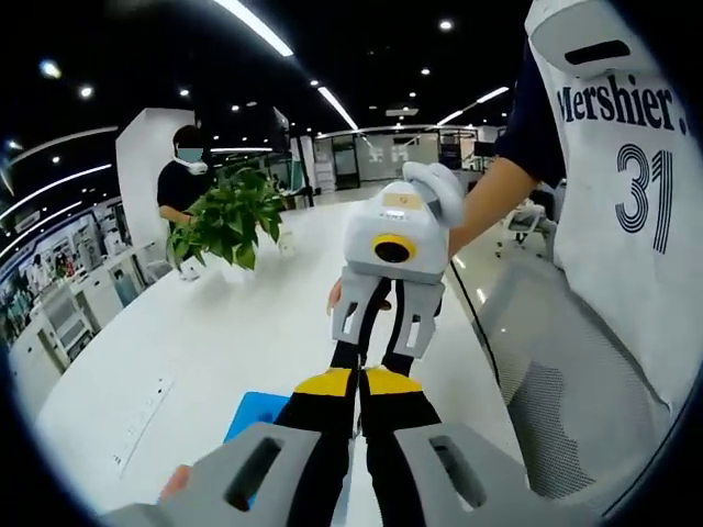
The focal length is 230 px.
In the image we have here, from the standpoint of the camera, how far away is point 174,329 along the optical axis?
46.8cm

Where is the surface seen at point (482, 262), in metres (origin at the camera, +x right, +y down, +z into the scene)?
(1.357, -0.024, 2.153)

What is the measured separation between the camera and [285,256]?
2.767 ft

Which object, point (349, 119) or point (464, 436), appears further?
point (349, 119)

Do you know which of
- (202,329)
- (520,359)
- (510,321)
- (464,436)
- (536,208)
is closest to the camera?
(464,436)

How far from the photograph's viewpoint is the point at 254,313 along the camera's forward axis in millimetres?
519

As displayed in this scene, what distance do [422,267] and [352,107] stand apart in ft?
17.883

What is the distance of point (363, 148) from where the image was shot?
5.421m

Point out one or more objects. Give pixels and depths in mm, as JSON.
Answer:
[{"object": "potted plant", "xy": [225, 220], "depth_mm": 526}]

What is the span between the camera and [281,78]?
2.569 meters

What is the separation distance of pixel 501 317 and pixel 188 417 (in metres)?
0.556

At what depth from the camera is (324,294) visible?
0.567 m

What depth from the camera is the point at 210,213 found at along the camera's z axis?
1.805ft

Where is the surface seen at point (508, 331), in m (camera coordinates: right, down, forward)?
(0.259, 0.110, 0.313)

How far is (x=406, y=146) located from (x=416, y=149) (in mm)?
270

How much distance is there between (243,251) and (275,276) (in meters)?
0.147

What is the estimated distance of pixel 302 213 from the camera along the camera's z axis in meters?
1.615

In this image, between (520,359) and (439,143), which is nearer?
(520,359)
